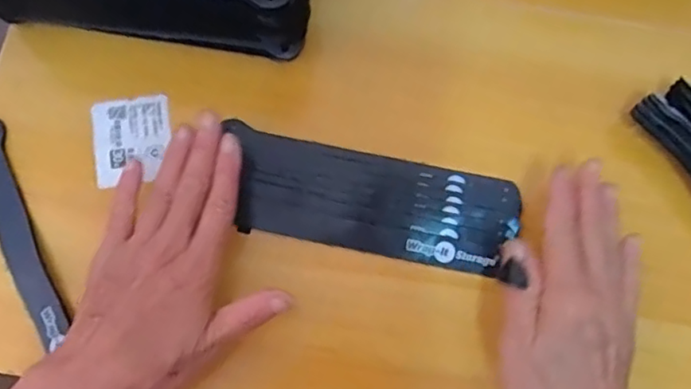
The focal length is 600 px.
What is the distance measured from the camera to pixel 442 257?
1.241 ft

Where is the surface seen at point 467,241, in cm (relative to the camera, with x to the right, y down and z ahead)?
(7.7, 2.9, 37.8)

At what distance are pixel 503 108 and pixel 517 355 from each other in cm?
17.9

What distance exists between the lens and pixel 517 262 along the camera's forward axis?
0.331m

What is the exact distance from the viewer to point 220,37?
0.383 meters

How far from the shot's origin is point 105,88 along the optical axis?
16.75 inches

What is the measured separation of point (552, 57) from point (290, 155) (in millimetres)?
196

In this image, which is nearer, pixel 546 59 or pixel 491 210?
pixel 491 210

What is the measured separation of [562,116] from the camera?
0.407m

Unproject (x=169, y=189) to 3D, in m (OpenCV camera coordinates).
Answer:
(-0.101, -0.003, 0.347)

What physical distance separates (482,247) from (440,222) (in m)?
0.030

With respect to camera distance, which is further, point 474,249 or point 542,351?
point 474,249

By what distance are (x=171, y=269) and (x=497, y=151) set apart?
0.223 meters

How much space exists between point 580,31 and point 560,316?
0.721ft

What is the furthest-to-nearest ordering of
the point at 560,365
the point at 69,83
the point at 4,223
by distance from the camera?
1. the point at 69,83
2. the point at 4,223
3. the point at 560,365

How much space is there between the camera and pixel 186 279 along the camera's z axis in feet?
1.068

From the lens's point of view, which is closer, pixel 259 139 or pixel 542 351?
pixel 542 351

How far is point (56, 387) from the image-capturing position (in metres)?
0.289

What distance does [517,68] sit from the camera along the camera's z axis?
1.394 ft

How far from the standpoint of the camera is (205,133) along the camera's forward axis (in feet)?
1.160

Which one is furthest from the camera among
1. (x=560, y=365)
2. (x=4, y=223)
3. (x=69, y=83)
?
(x=69, y=83)

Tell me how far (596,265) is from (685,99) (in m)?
0.146

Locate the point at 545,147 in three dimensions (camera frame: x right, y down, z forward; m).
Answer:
(0.133, -0.031, 0.401)
